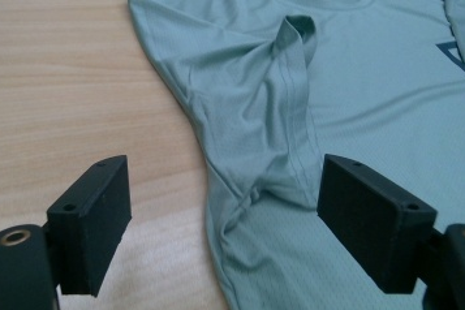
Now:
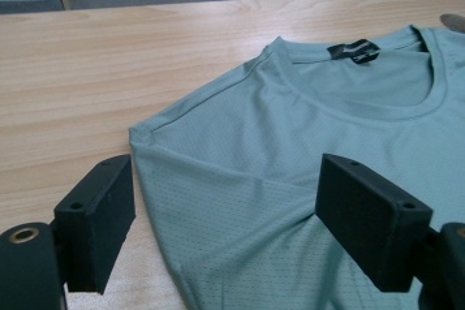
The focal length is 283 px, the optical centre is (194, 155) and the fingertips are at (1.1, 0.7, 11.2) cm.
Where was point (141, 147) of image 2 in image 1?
out of view
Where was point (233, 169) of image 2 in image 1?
[203, 22]
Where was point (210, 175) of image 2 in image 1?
[186, 21]
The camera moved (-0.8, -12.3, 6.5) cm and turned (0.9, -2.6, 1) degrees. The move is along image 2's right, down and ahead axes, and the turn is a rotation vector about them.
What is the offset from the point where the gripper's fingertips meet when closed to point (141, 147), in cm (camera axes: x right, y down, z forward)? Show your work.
In image 1: out of view, so can't triangulate
Depth by eye ≈ 17.5 cm
Right of the camera = (x - centre x) × depth / focal length = (141 - 194) × 17.5 / 283 = -3.3 cm
Down from the camera = (y - centre y) × depth / focal length = (147 - 155) × 17.5 / 283 = -0.5 cm
From the fingertips = (right, down, depth) - fingertips = (-3.3, -0.5, 17.5) - (1.1, 0.7, 11.2) = (-4.4, -1.2, 6.3) cm
Between the fingers? no
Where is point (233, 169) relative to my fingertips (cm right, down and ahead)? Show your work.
In image 1: (203, 22)
Lens distortion: small
Corrected for the turn = (203, 22) rotated by (-0.9, 2.6, -1) degrees = (213, 27)
Parallax in y = 27 - 169 = -142 px
Pixels from centre = 27 - 155 = -128 px
Depth = (focal length × move down - pixels from centre × move ahead) / parallax = (283 × (-12.3) - (-128) × 6.5) / (-142) = (-3480.9 - (-832)) / (-142) = -2648.9 / (-142) = 18.7 cm
Right of the camera = (x - centre x) × depth / focal length = (233 - 194) × 18.7 / 283 = 2.6 cm
Down from the camera = (y - centre y) × depth / focal length = (169 - 155) × 18.7 / 283 = 0.9 cm
From the fingertips = (right, down, depth) - fingertips = (2.6, 0.9, 18.7) - (1.1, 0.7, 11.2) = (1.5, 0.2, 7.5) cm
Between the fingers? no
